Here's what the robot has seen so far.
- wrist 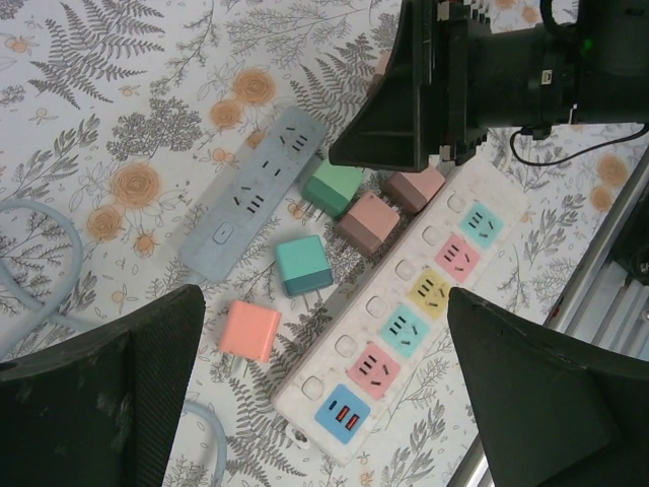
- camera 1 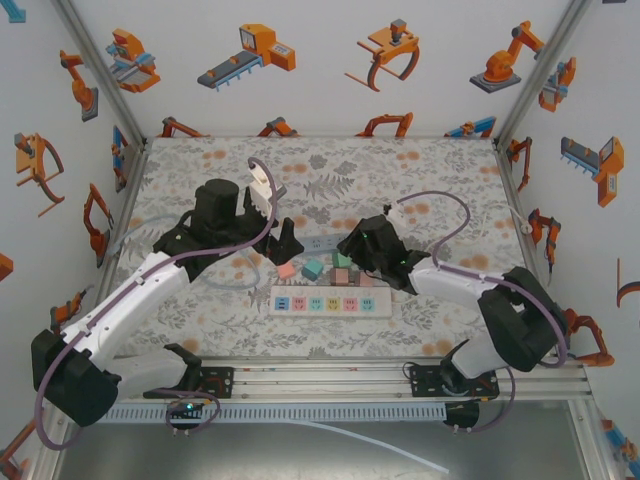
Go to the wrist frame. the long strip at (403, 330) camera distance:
33.6 centimeters
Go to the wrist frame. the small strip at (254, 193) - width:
4.3 centimeters
